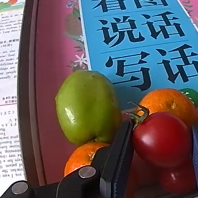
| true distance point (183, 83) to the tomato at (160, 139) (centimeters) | 9.4 |
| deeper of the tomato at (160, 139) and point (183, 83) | point (183, 83) |
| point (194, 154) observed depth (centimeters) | 10.6 |
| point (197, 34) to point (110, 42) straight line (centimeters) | 8.9 |
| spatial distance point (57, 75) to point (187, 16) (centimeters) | 15.0 |
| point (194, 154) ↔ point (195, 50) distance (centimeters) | 12.7 |
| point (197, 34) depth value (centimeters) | 20.7 |
